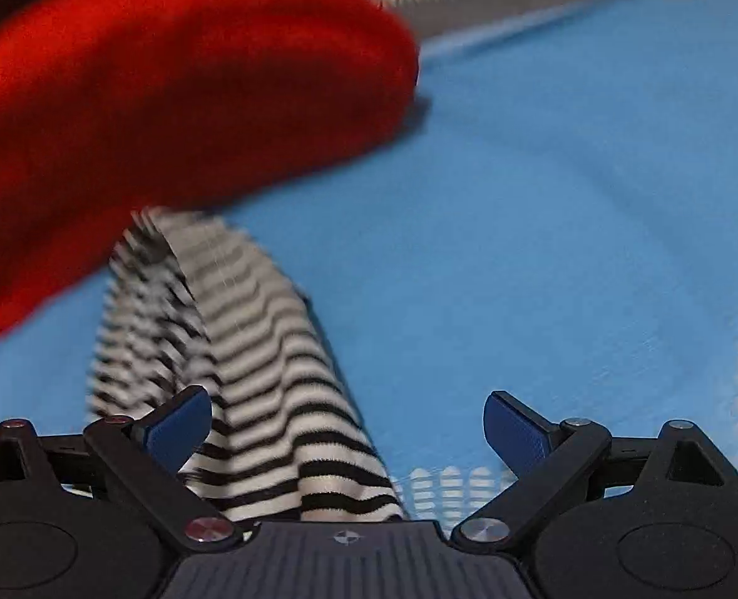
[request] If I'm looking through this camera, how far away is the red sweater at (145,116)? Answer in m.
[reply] ~0.313 m
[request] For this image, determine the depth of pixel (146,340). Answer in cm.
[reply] ~29.2 cm
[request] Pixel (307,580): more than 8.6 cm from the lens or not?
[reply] no
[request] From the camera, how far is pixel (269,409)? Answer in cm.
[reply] ~24.5 cm
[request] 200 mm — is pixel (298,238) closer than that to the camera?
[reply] no
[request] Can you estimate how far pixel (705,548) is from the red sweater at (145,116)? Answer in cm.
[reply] ~38.7 cm
